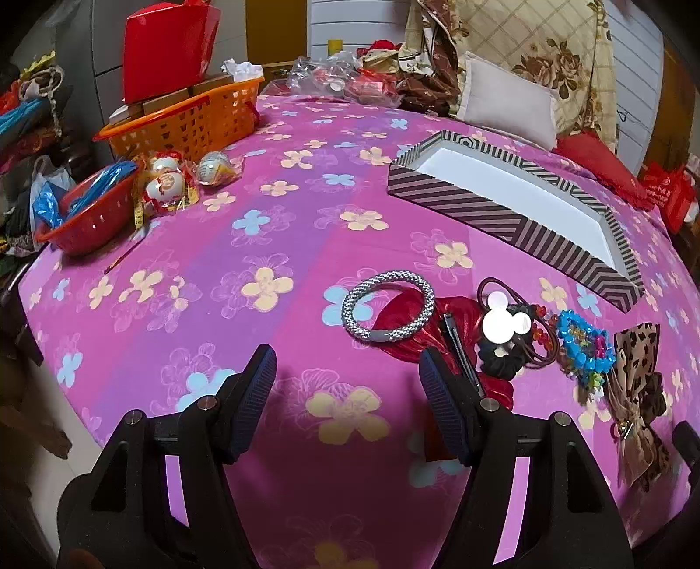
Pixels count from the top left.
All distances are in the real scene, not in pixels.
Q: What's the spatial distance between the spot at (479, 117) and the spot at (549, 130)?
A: 29.1 cm
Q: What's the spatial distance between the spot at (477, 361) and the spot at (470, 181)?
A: 26.7 cm
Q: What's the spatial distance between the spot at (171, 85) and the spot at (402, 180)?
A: 37.8 cm
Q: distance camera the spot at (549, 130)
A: 65.0 cm
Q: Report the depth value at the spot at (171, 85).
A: 25.7 cm
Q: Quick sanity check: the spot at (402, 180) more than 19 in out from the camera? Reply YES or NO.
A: NO
